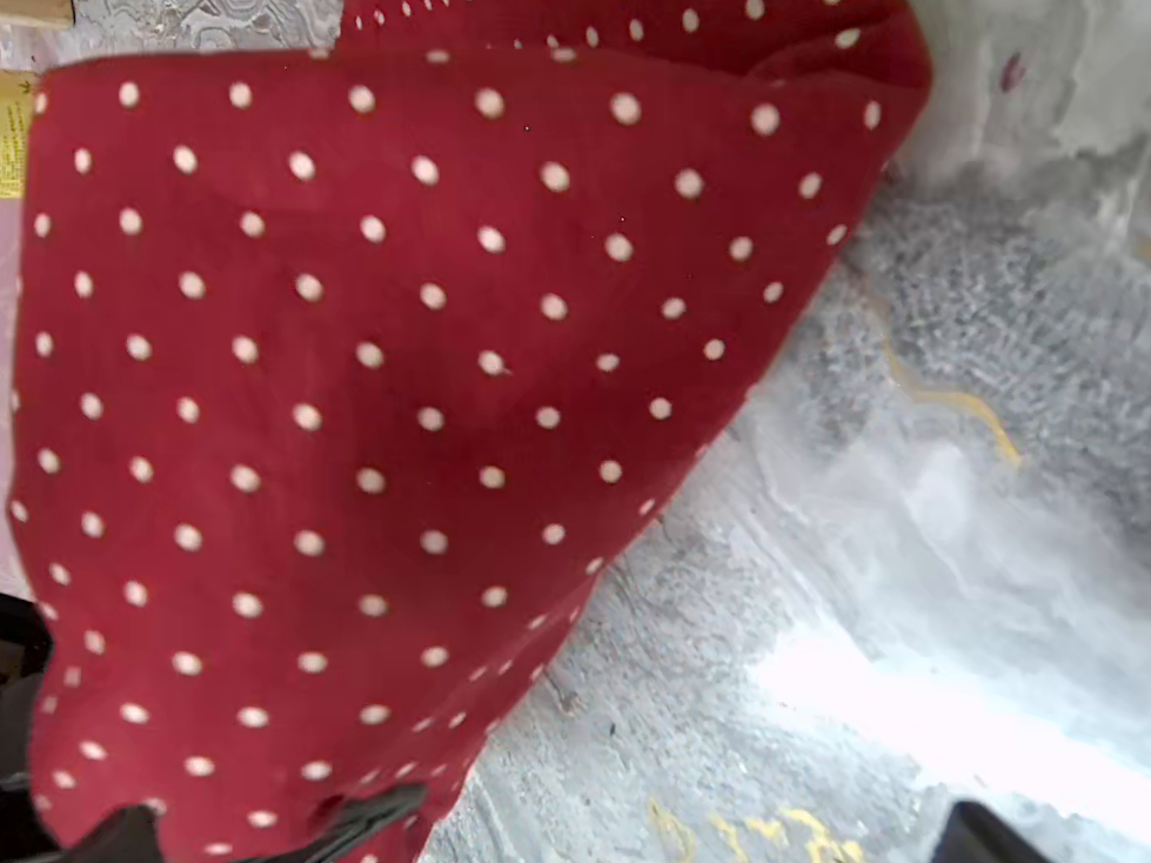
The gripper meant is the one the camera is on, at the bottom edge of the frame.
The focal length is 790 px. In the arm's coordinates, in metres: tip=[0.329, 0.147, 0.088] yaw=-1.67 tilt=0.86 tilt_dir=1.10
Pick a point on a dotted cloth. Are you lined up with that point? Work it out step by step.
Dotted cloth: pixel (419, 280)
Where the gripper would land if lowered straight down: (856, 634)
Offset right in the image: about -0.033 m
Offset up in the image: about 0.062 m
Image right, in the arm's axes = (cos(yaw), sin(yaw)) = (cos(-1.67), sin(-1.67)) = (-0.099, -0.995)
Image up, in the arm's axes = (-sin(yaw), cos(yaw)) = (0.995, -0.099)
Move = offset right * image right + offset up * image up = -0.033 * (-0.099, -0.995) + 0.062 * (0.995, -0.099) = (0.065, 0.027) m
Target = tip + move = (0.329, 0.147) + (0.065, 0.027) = (0.394, 0.174) m
Length of the move = sqrt(0.065^2 + 0.027^2) = 0.070 m
Lined up (within 0.02 m)? 0.070 >= 0.02, so no
